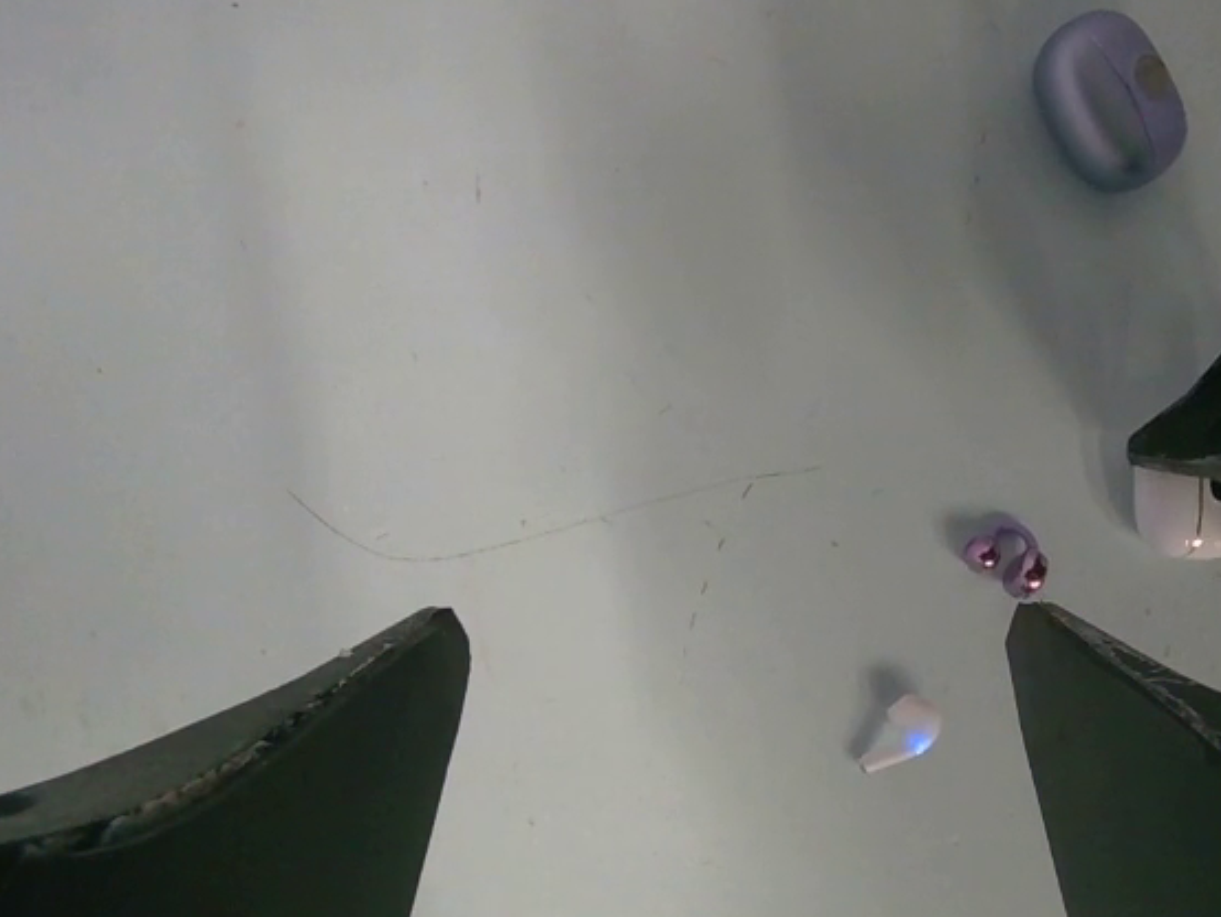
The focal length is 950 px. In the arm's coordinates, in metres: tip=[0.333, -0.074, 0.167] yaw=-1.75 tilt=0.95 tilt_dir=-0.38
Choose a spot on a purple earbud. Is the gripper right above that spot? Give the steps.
Purple earbud: at (1028, 572)
Going straight down, the gripper lands at: (609, 594)
Gap right in the image ≈ 0.143 m
Gap up in the image ≈ 0.005 m
Image right, in the arm's axes = (cos(yaw), sin(yaw)) = (cos(-1.75), sin(-1.75)) = (-0.178, -0.984)
Image up, in the arm's axes = (-sin(yaw), cos(yaw)) = (0.984, -0.178)
Move = gap right * image right + gap up * image up = 0.143 * (-0.178, -0.984) + 0.005 * (0.984, -0.178) = (-0.021, -0.142) m
Goal = tip + move = (0.333, -0.074) + (-0.021, -0.142) = (0.312, -0.216) m
Length of the move = sqrt((-0.021)^2 + (-0.142)^2) = 0.144 m
Lined up (within 0.02 m)? 0.144 >= 0.02, so no
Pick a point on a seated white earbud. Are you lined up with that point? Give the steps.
Seated white earbud: at (1195, 510)
Going straight down, the gripper lands at: (609, 594)
Gap right in the image ≈ 0.208 m
Gap up in the image ≈ 0.026 m
Image right, in the arm's axes = (cos(yaw), sin(yaw)) = (cos(-1.75), sin(-1.75)) = (-0.178, -0.984)
Image up, in the arm's axes = (-sin(yaw), cos(yaw)) = (0.984, -0.178)
Move = gap right * image right + gap up * image up = 0.208 * (-0.178, -0.984) + 0.026 * (0.984, -0.178) = (-0.011, -0.209) m
Goal = tip + move = (0.333, -0.074) + (-0.011, -0.209) = (0.322, -0.283) m
Length of the move = sqrt((-0.011)^2 + (-0.209)^2) = 0.209 m
Lined up (within 0.02 m)? 0.209 >= 0.02, so no
